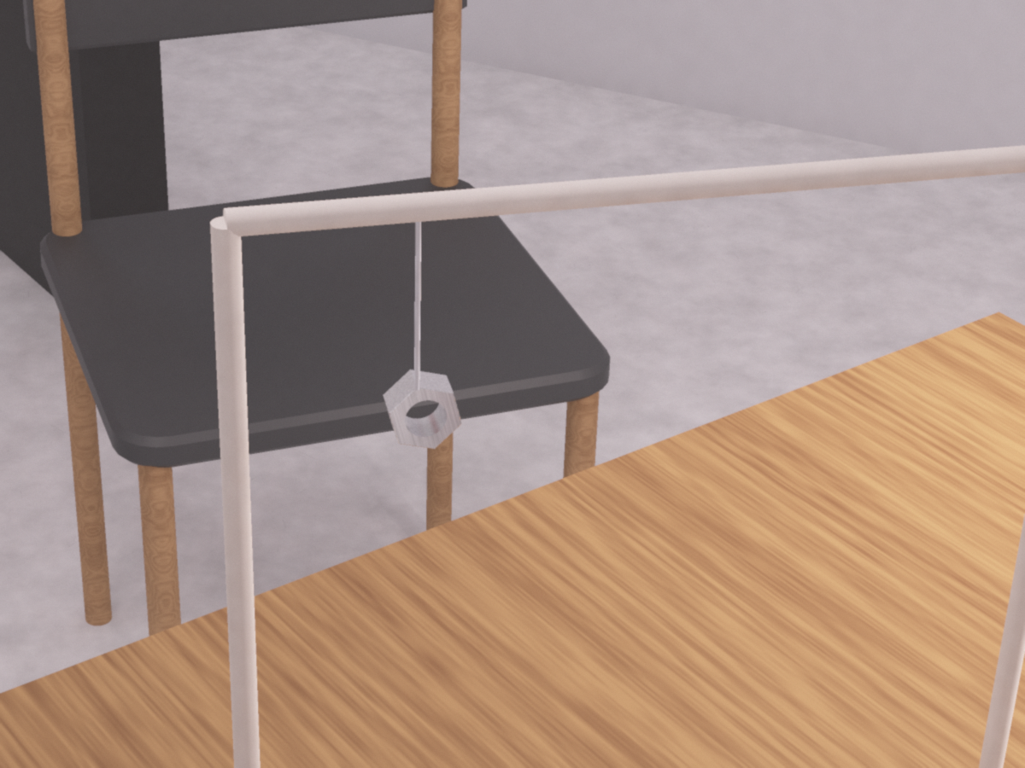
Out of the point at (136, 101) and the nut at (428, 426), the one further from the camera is the point at (136, 101).
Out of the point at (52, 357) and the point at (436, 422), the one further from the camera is the point at (52, 357).
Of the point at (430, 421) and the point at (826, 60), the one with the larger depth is the point at (826, 60).
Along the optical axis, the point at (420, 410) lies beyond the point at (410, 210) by 105cm.
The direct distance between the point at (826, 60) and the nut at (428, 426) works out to 266cm.
